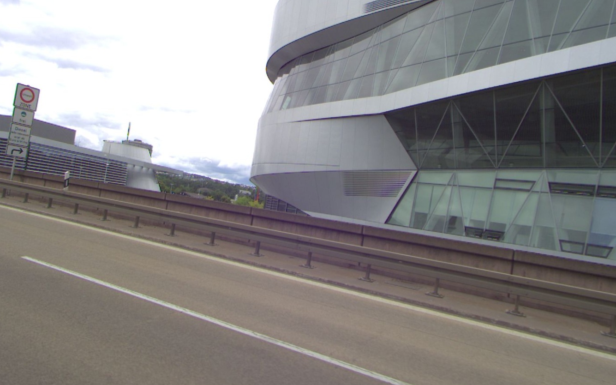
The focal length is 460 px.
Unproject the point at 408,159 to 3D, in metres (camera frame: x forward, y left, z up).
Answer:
(38.63, -8.17, 2.61)

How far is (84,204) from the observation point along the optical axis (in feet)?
41.7

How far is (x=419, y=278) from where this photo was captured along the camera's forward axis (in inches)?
390

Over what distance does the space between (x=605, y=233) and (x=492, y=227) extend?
6.50 meters

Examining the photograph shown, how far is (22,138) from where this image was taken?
16.0 meters

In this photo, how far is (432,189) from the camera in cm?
3745

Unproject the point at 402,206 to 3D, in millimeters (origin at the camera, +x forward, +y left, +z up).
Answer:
(38886, -7736, -1101)

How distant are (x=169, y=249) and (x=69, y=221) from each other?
13.8 ft

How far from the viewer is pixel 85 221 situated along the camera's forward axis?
12180mm

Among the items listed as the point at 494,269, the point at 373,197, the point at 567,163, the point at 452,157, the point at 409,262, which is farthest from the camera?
the point at 373,197

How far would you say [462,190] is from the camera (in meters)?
35.6

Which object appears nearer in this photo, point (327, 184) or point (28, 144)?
point (28, 144)

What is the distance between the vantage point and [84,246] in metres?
8.61

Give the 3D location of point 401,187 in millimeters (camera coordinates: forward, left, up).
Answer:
(39115, -7725, 385)

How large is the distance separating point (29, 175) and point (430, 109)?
29.2m

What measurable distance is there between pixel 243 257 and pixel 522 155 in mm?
28367

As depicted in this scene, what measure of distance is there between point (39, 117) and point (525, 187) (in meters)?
30.1

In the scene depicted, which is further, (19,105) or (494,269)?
(19,105)

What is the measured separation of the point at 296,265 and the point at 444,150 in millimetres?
29065

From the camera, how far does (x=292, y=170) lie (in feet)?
157

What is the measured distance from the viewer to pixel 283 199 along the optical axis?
51478 millimetres

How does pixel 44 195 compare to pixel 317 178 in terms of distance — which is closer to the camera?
pixel 44 195

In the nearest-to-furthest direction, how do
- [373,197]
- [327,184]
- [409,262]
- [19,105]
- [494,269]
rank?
[409,262] → [494,269] → [19,105] → [373,197] → [327,184]
